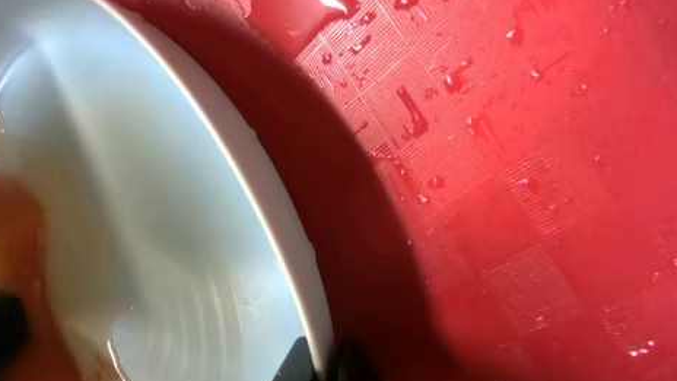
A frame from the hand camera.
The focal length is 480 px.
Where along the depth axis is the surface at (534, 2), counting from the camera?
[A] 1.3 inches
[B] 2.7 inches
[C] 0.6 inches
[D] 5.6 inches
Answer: B
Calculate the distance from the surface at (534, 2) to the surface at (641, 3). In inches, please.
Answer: 0.5 inches
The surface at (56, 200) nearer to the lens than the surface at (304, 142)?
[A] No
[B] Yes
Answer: A
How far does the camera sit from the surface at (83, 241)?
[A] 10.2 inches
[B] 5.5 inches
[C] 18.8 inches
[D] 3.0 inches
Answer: B
